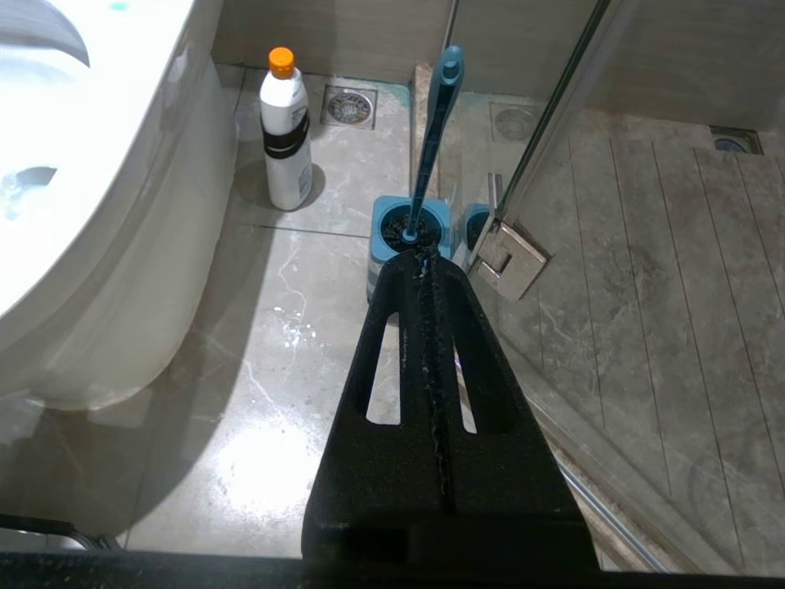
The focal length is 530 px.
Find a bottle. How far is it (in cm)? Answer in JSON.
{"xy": [286, 130], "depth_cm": 71.4}
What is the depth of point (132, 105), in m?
0.442
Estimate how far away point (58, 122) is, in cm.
58.4
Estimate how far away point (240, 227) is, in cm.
85.2
